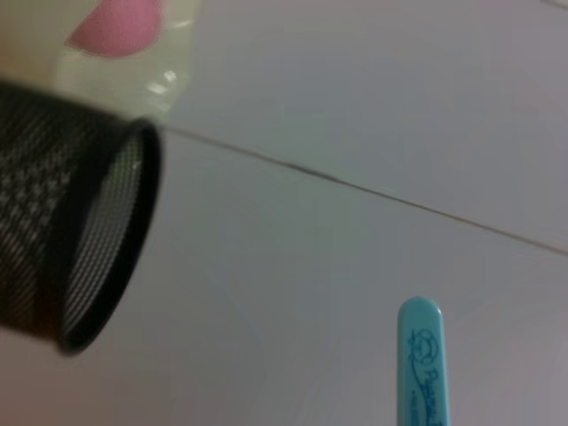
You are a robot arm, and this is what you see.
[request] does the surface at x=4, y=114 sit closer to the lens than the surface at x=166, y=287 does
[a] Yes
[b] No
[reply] [a] Yes
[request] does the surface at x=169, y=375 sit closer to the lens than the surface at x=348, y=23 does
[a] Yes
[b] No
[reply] [a] Yes
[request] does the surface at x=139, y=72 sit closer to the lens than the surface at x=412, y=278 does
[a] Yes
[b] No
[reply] [a] Yes
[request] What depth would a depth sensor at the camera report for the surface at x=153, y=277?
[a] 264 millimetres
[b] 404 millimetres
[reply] [b] 404 millimetres
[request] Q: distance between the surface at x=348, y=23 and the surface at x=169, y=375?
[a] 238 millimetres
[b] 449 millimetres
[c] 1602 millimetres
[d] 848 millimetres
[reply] [b] 449 millimetres
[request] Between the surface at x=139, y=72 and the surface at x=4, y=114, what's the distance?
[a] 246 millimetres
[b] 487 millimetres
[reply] [a] 246 millimetres
